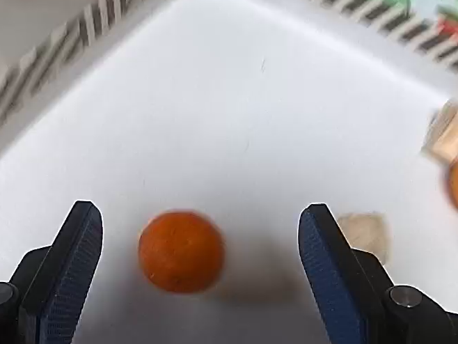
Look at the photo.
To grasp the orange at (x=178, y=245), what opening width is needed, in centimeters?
3.0 centimeters
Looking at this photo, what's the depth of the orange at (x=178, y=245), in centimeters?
14.1 centimeters
